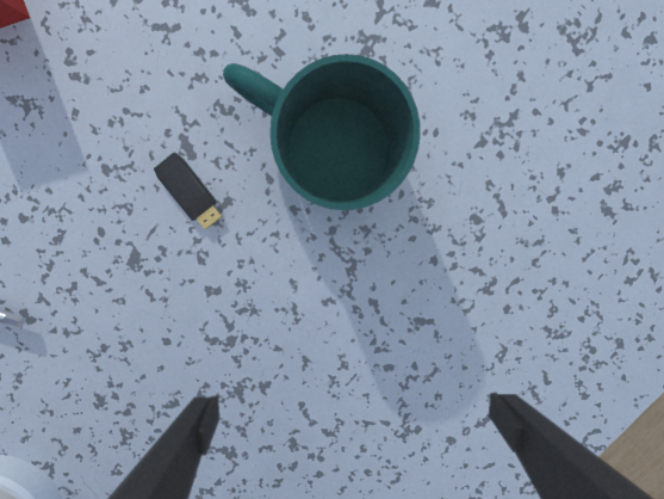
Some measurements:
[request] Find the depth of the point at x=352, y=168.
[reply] 265 millimeters.
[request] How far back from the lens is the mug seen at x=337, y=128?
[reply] 261 millimeters.
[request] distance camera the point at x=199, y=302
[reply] 279 millimeters.
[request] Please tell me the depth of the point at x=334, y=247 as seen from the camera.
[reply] 276 millimeters.
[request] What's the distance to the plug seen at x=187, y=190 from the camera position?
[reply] 261 millimeters.
